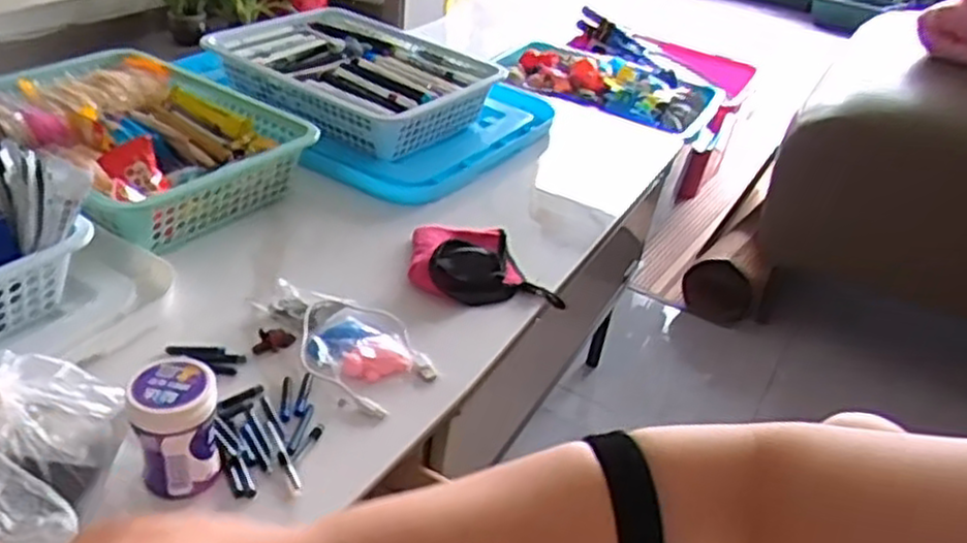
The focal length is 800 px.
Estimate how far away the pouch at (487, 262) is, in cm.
79.3
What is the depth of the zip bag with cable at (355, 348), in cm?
67.5
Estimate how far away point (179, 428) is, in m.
0.50
